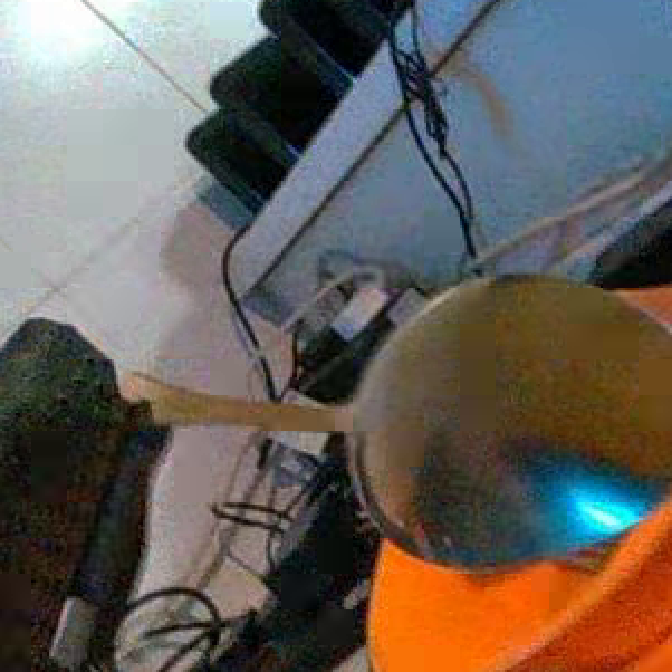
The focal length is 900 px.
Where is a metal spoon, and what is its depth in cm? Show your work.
Location: (534, 418)
Endpoints: (402, 325), (470, 570)
Span in the image = sqrt((470 - 402)^2 + (570 - 325)^2) = 254 px
Actual span ≈ 2.9 cm
Distance from the camera = focal length * actual span / span in the image = 900 * 2.9 / 254 = 10.3 cm
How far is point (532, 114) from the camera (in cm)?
57.8
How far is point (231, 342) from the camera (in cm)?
88.4
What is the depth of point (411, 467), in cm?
10.1
